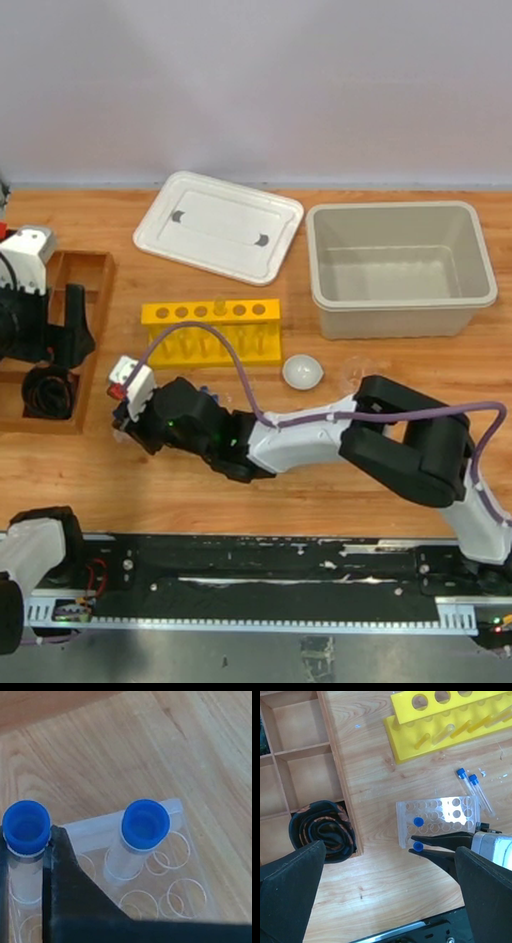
How far is the spot at column 96, row 741 to the spot at column 79, row 726 (millimeters)? Leave out the unit.

12

Give the depth of the spot at column 219, row 707 relative to the camera. (Unit: millimeters) Leave out the unit.

246

Along the viewing direction, how far away is the spot at column 243, row 758 (millimeters)? Leave out the unit.

238

Is the spot at column 171, row 881 at less than 500 mm from the camera? Write 1 for yes and 0 for no.

1

What is the depth value of the spot at column 79, row 726 (millimeters)? Leave out the unit.

232

camera to the spot at column 96, row 741 distance pls
(Unit: millimeters) Leave out the unit.

230

Check: the spot at column 73, row 866 nearer than 200 mm to camera? Write 1 for yes and 0 for no.

1

what's the real distance the spot at column 97, row 711 to the spot at column 171, row 881
(Unit: millimeters) Leave out the unit.

93

